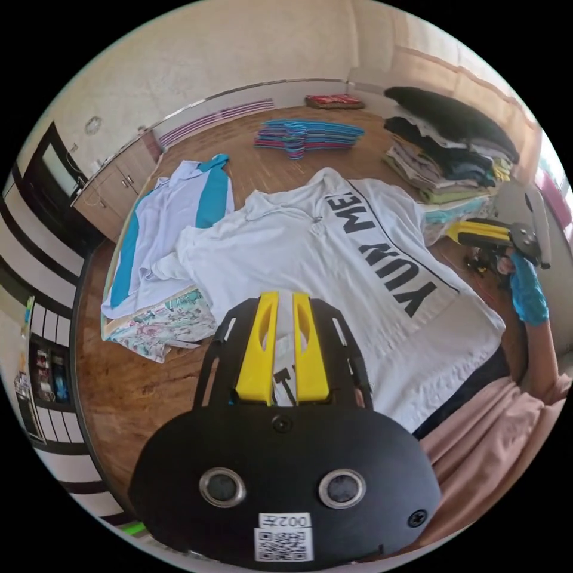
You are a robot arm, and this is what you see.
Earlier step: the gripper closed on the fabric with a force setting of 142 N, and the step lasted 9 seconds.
Guess how far point (x=274, y=205) is from the lens.
Answer:
Approx. 38.5 cm.
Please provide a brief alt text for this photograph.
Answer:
Gripper above a white shirt among garments
Distance from point (x=415, y=190) to the floral cloth at (x=166, y=324)?
Answer:
Approx. 89.8 cm.
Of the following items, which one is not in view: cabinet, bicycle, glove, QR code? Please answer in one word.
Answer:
Bicycle
Please estimate how far point (x=413, y=227) lies from the white short sleeve shirt at (x=334, y=263).
Answer:
Approx. 25.4 cm.
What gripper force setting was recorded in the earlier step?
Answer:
142 N
What's the distance from my viewpoint to the floral cloth at (x=166, y=324)?
Answer:
Approx. 40.3 cm.
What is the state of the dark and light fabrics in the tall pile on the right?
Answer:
Folded and stacked
